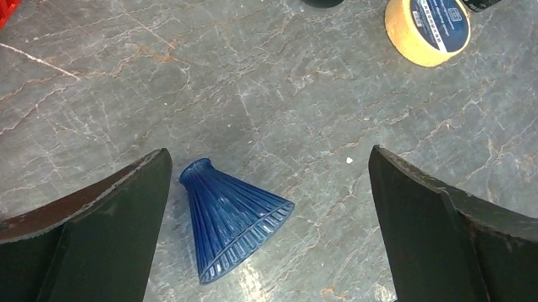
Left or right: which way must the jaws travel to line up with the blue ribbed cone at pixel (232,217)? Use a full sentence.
The side of the gripper that the blue ribbed cone at pixel (232,217) is on is the left.
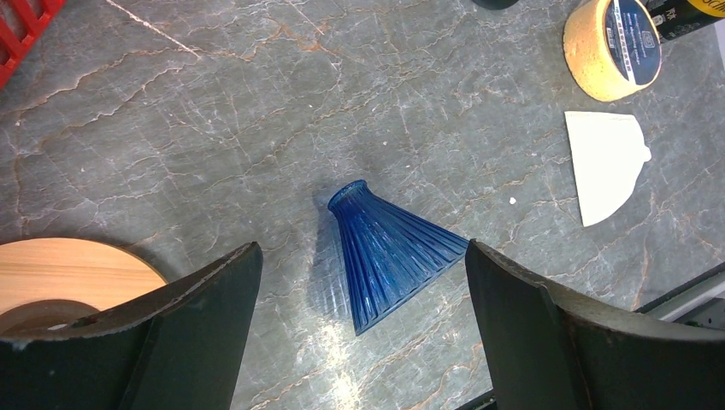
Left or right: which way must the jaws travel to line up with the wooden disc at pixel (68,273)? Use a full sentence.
The side of the gripper that the wooden disc at pixel (68,273) is on is the left.
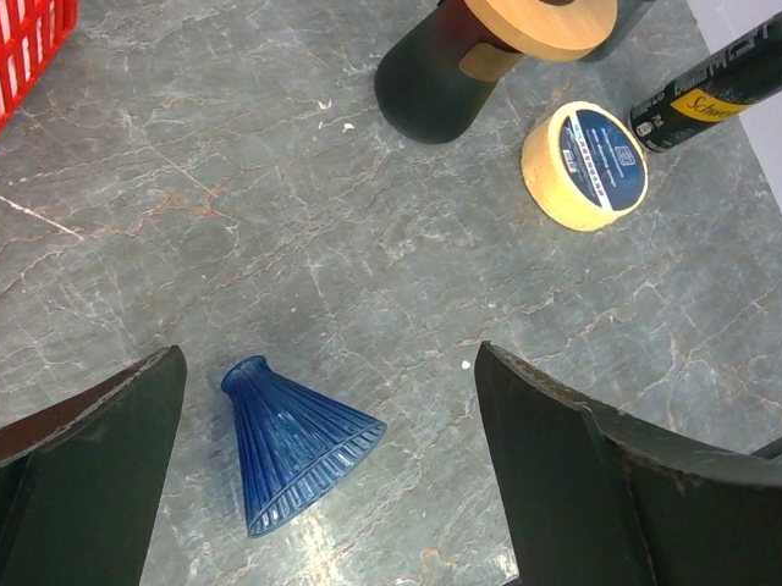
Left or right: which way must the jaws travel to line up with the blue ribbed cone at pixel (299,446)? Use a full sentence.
The side of the gripper that the blue ribbed cone at pixel (299,446) is on is the left.
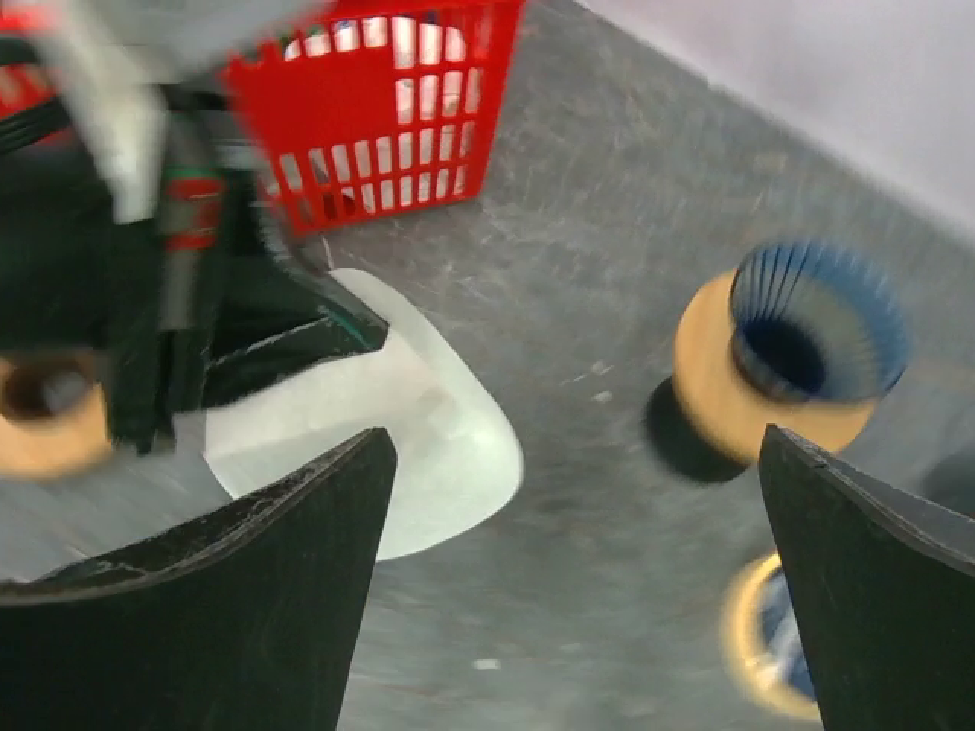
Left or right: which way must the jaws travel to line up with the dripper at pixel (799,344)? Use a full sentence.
The side of the gripper that the dripper at pixel (799,344) is on is the right.
